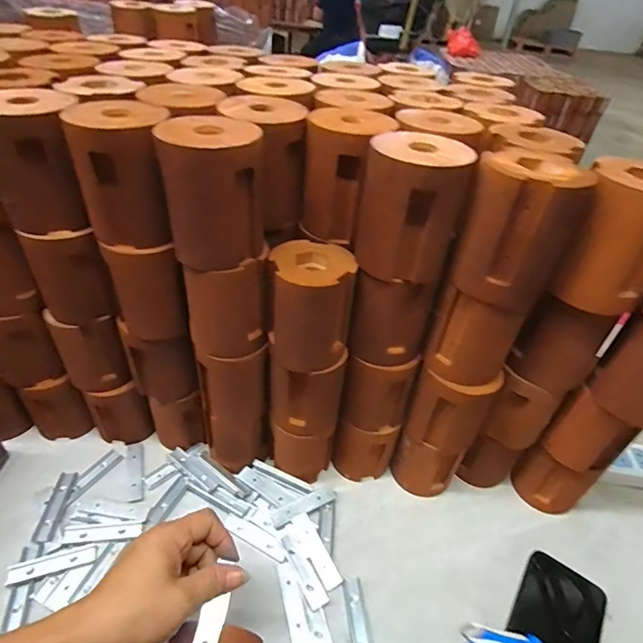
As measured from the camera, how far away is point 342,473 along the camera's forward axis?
540 mm

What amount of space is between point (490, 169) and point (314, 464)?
37.0 cm

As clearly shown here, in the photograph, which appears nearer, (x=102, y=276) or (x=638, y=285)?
(x=638, y=285)

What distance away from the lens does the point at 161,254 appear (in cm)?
37.3

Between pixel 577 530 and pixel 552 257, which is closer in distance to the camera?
pixel 552 257

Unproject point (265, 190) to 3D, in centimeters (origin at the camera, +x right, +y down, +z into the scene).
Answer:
(-4.7, -10.9, 36.2)

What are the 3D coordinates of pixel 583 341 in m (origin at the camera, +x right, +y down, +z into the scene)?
(0.233, 0.018, 0.388)

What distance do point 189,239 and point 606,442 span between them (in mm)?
441

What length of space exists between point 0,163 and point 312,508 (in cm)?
44.9

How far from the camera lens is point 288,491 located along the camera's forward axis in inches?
20.26

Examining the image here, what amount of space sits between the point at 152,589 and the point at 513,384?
361 millimetres

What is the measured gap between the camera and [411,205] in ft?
1.050

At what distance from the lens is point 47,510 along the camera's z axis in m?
0.473

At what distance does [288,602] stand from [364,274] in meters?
0.335

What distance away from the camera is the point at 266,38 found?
1683 mm

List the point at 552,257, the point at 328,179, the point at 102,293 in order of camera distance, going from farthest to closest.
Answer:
the point at 102,293 → the point at 328,179 → the point at 552,257

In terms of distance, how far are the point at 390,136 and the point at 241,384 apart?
281 mm

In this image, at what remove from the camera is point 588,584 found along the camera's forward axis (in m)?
0.461

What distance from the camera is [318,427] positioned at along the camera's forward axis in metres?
0.463

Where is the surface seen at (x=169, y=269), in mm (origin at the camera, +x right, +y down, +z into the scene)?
(-136, -46, 383)

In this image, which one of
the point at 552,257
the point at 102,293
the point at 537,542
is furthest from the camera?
the point at 537,542

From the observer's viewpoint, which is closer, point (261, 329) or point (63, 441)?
point (261, 329)

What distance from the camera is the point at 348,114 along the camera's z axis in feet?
1.256
